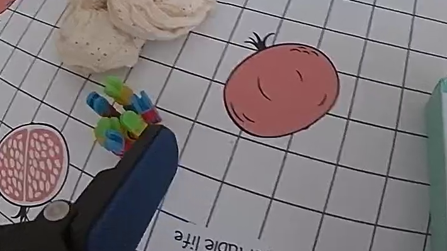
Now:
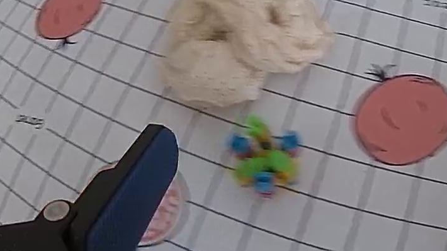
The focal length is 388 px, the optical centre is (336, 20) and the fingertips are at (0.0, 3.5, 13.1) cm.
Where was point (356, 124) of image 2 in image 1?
[225, 93]
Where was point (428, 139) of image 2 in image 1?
[304, 112]
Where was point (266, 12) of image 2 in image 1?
out of view
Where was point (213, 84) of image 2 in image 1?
[89, 49]
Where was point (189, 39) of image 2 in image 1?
[79, 9]
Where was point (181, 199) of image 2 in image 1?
[64, 162]
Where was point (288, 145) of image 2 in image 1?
[139, 106]
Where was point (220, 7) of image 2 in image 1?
out of view
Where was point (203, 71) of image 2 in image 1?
[82, 37]
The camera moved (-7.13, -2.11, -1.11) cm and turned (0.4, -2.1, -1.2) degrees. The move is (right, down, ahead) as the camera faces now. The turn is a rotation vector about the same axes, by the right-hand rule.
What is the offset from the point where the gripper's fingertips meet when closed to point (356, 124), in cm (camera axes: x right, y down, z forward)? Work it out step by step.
In image 1: (225, 93)
Lens distortion: small
With the camera's turn undone = (225, 93) rotated by (-0.4, 2.1, 1.2) degrees = (239, 93)
Parallax in x = 239 - 356 = -117 px
Pixels from centre = 239 - 336 = -97 px
Depth = (focal length * move right - pixels from centre * move ahead) / parallax = (388 * (-7.13) - (-97) * (-1.11)) / (-117) = (-2766.44 - 107.67) / (-117) = -2874.11 / (-117) = 24.6 cm
Right of the camera ~ 1.2 cm
Down from the camera ~ 6.8 cm
Offset = (right, down, depth) - fingertips = (1.2, 6.8, 24.6) - (0.0, 3.5, 13.1) = (1.2, 3.3, 11.5) cm
Between the fingers? no
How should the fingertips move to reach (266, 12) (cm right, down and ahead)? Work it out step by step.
In image 1: out of view, so can't triangulate
Depth ~ 23.2 cm
Right of the camera = (x - centre x) * depth / focal length = (266 - 336) * 23.2 / 388 = -4.2 cm
Down from the camera = (y - centre y) * depth / focal length = (12 - 20) * 23.2 / 388 = -0.5 cm
Offset = (right, down, depth) - fingertips = (-4.2, -0.5, 23.2) - (0.0, 3.5, 13.1) = (-4.2, -4.0, 10.1) cm
Between the fingers? no
